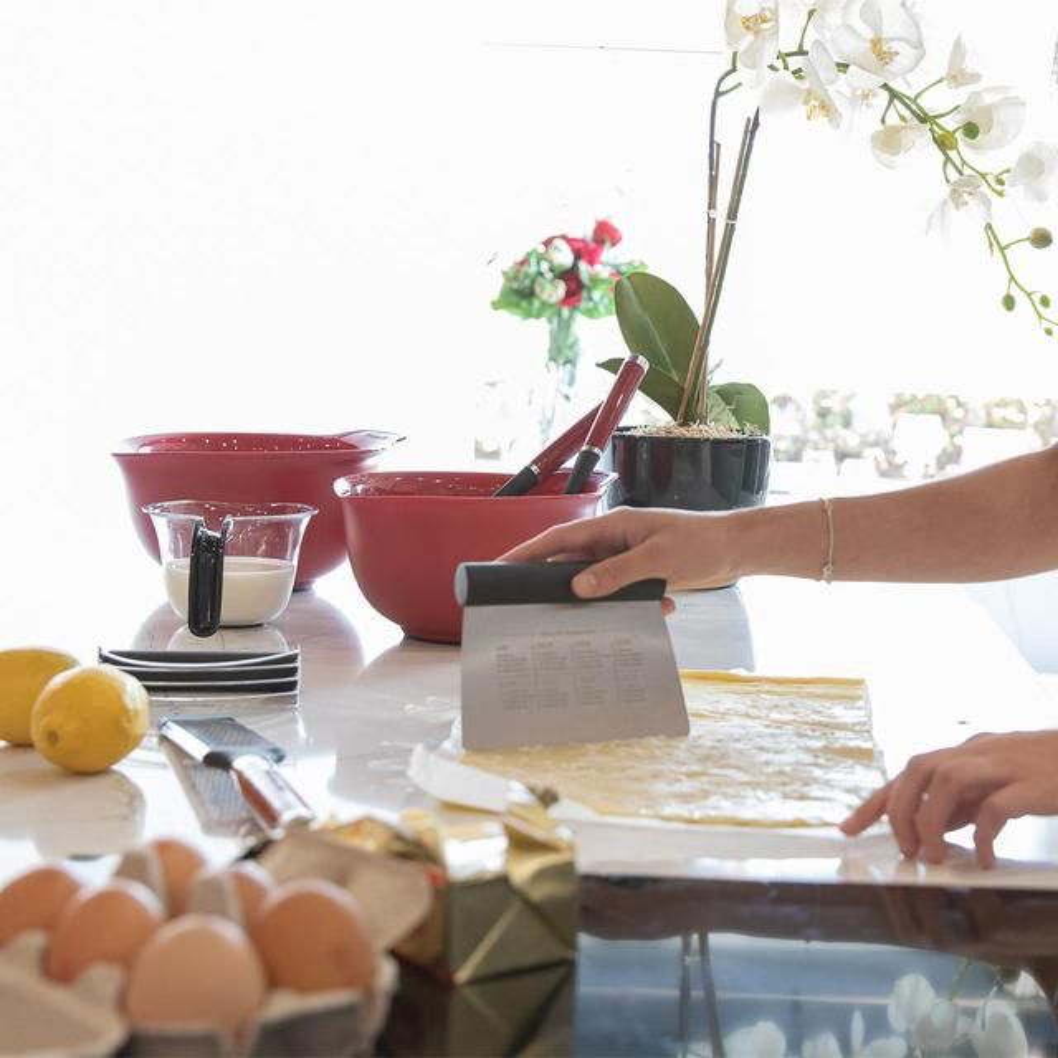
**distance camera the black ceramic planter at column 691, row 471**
approximately 2346mm

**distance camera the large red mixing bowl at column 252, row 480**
approximately 2285mm

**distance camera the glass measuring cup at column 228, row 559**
approximately 2150mm

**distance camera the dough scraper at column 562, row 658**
approximately 1789mm

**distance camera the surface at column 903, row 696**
approximately 1993mm

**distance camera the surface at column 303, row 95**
approximately 4331mm

